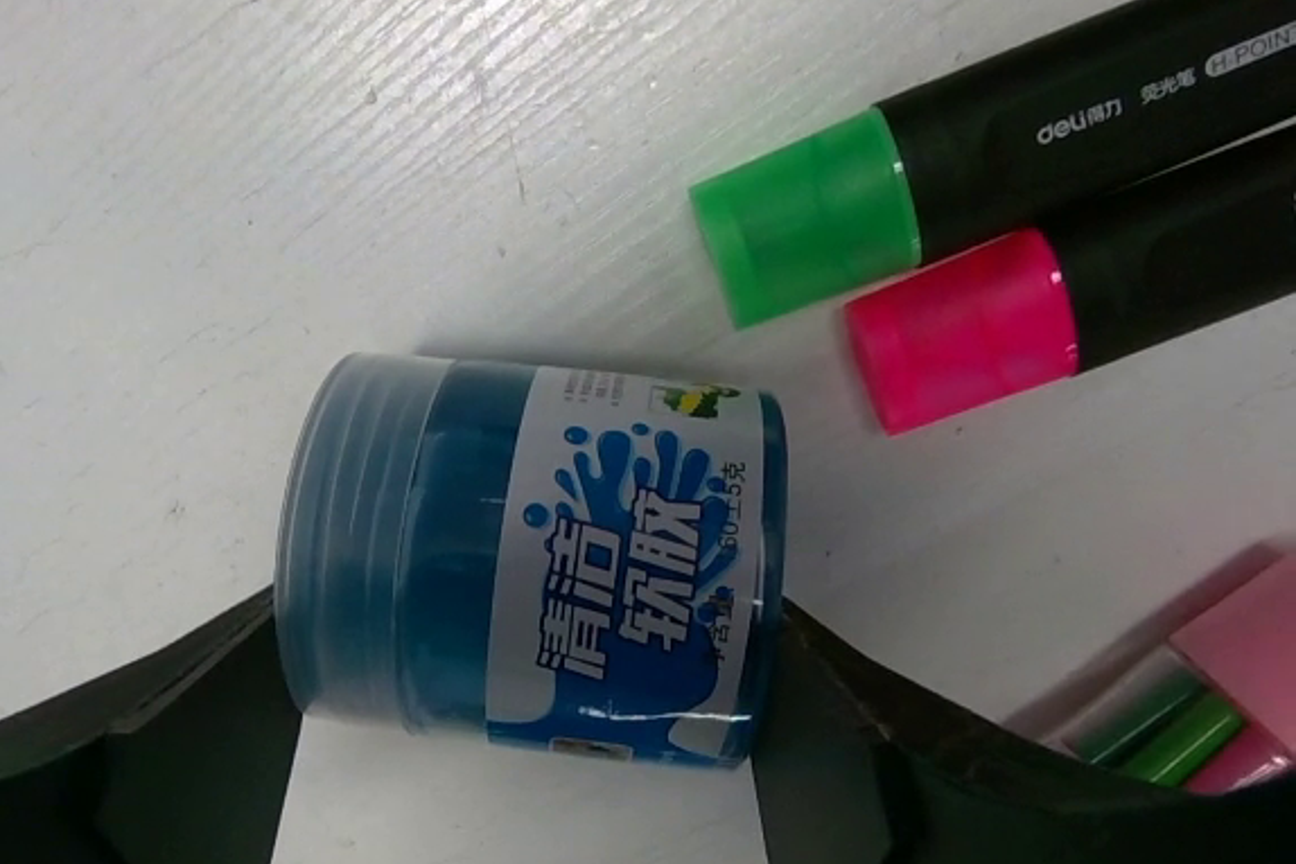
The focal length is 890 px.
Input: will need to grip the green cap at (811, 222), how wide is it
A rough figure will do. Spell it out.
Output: Three centimetres
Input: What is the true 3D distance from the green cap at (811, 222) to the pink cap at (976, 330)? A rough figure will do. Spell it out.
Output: Three centimetres
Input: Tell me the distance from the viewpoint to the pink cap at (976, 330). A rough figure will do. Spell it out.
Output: Fifteen centimetres
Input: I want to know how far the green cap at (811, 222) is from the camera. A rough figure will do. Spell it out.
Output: Fourteen centimetres
